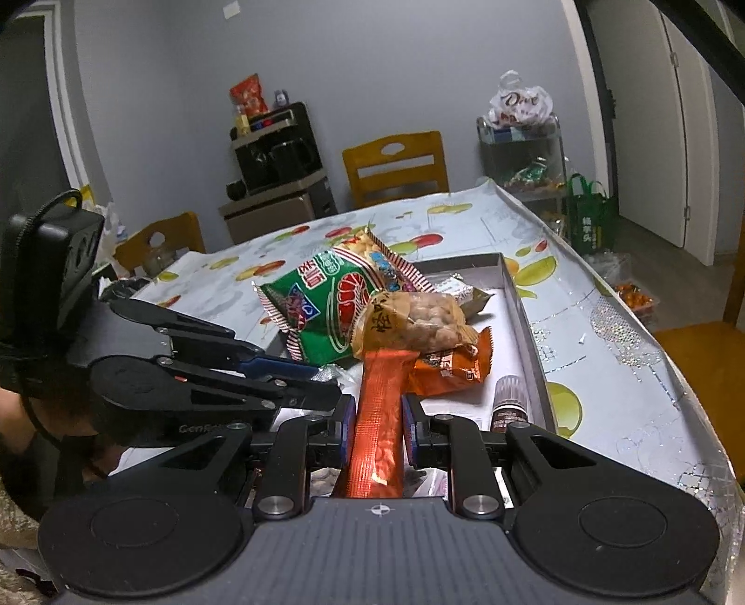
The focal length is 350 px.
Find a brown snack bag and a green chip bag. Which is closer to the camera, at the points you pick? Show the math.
Brown snack bag: pixel (459, 368), depth: about 21.1 cm
Green chip bag: pixel (316, 301), depth: about 26.0 cm
Compare the depths: 21.1 < 26.0
Answer: brown snack bag
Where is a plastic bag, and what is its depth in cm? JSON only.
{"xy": [516, 105], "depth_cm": 108.1}
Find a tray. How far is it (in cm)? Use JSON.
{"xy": [484, 272], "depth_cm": 32.4}
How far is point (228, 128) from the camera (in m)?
1.467
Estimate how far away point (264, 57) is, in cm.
126.6
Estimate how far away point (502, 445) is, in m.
0.084
